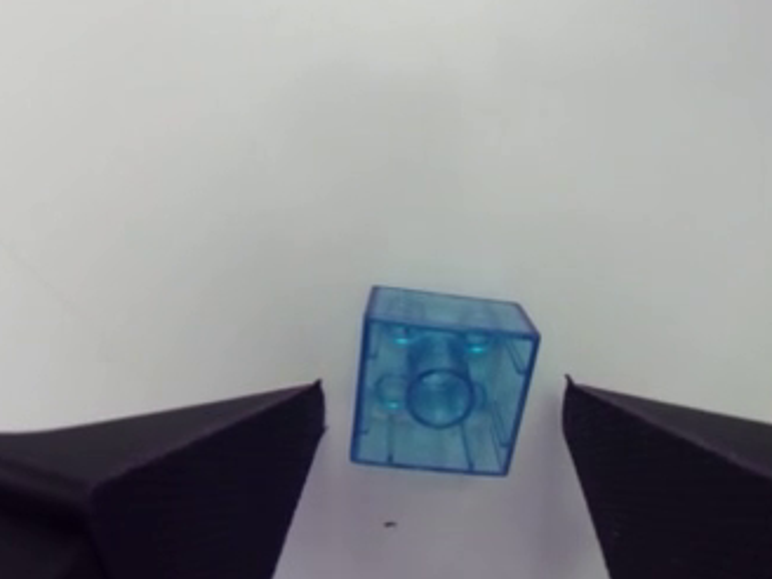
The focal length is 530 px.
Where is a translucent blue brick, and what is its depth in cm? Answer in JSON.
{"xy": [450, 344], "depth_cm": 10.4}
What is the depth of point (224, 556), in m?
0.064
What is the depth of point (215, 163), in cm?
10.6
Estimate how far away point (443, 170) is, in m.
0.109
